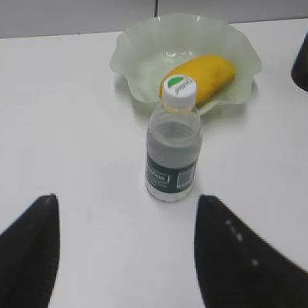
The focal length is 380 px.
From fingertips to the mango at column 203, row 76, what's the distance? In cm, please. A rough figure will do. Spell it out. Forty-four centimetres
How far should the hand move laterally to line up with the bottle at column 173, row 143? In cm, please. A rough figure will do. Spell it out. Right five centimetres
Along the line the hand is pointing, how far ahead of the fingertips does the bottle at column 173, row 143 lie? In cm, please. A rough figure will do. Spell it out. Twenty-five centimetres
